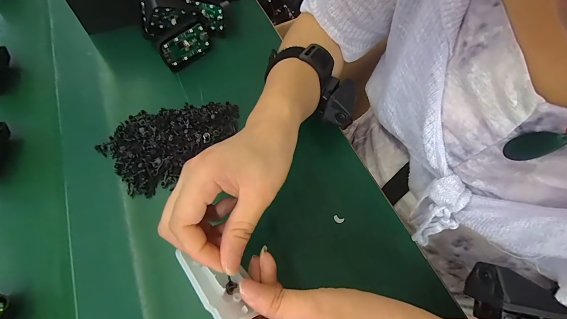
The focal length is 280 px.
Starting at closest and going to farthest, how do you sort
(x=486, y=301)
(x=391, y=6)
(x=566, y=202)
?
(x=566, y=202) → (x=486, y=301) → (x=391, y=6)

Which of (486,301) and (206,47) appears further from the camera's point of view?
(206,47)

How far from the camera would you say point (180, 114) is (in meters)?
0.319

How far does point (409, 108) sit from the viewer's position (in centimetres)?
24.4

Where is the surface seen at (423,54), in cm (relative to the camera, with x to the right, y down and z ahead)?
(10.7, -8.0, 21.1)

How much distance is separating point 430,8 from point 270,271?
0.729ft

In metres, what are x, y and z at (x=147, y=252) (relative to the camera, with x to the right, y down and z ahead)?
(-0.126, 0.087, 0.257)

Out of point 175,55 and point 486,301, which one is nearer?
point 486,301

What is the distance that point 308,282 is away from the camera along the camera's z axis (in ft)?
0.846

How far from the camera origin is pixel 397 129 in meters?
0.274

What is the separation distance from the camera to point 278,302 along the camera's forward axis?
0.176 metres

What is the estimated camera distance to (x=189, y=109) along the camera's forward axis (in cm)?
32.6

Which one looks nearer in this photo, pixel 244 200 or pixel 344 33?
pixel 244 200

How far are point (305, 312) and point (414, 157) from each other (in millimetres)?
178

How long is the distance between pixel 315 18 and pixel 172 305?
31.9cm

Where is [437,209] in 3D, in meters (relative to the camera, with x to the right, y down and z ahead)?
(0.128, 0.042, 0.230)

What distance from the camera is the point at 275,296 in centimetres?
17.9

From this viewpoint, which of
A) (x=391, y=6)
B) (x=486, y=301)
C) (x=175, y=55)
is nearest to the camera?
(x=486, y=301)

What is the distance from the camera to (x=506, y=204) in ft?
0.635

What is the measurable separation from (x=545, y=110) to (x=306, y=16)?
0.792 ft

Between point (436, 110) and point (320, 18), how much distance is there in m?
0.164

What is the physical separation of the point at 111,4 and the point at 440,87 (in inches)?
16.46

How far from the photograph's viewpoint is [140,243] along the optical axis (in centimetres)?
25.8
